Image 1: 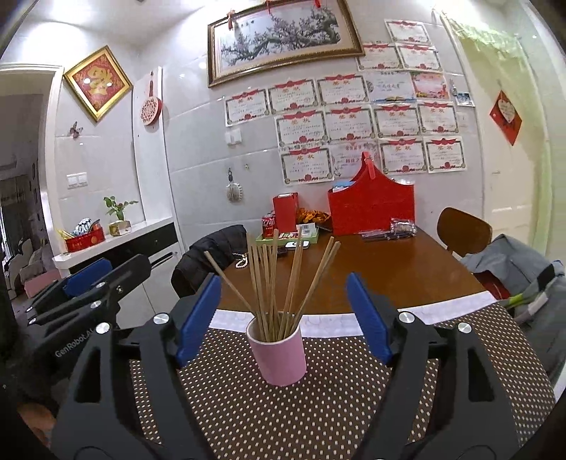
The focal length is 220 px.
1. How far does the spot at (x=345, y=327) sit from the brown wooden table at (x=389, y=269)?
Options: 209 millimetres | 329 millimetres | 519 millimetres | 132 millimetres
329 millimetres
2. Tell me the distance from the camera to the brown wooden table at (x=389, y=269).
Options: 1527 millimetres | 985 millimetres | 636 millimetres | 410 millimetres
636 millimetres
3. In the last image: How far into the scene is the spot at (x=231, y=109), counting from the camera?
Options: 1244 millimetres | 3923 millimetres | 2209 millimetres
1244 millimetres
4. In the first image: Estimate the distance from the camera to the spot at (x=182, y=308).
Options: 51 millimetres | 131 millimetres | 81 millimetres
81 millimetres
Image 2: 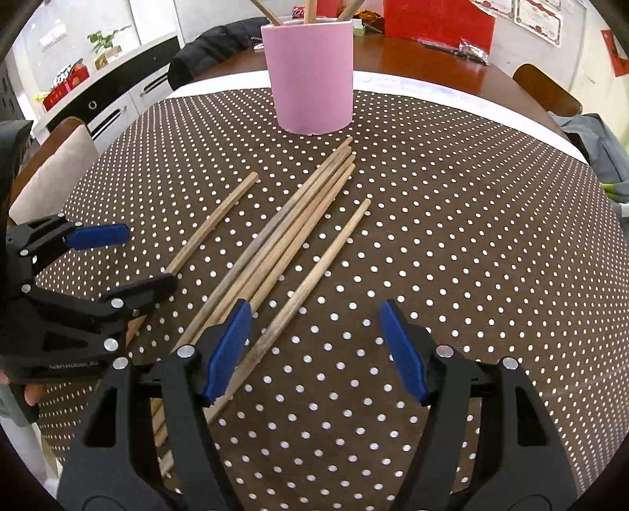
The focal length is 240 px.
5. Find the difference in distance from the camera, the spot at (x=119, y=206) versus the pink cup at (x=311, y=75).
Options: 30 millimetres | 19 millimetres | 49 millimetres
30 millimetres
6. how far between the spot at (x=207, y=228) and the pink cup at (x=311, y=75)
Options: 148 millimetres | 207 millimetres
148 millimetres
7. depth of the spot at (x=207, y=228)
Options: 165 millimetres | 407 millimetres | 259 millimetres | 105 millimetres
165 millimetres
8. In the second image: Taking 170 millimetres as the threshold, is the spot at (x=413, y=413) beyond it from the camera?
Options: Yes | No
No
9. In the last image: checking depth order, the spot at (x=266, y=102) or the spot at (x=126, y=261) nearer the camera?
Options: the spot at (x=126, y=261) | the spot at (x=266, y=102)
the spot at (x=126, y=261)
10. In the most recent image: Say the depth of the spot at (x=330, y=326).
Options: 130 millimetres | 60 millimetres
130 millimetres
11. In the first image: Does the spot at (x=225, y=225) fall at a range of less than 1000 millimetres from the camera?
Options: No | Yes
No
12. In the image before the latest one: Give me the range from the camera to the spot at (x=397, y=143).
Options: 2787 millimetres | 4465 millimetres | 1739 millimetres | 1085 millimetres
1085 millimetres
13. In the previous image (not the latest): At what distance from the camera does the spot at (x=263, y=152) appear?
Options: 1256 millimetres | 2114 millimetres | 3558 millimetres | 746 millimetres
1256 millimetres
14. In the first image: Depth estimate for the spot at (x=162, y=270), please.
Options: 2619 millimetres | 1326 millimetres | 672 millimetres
1326 millimetres
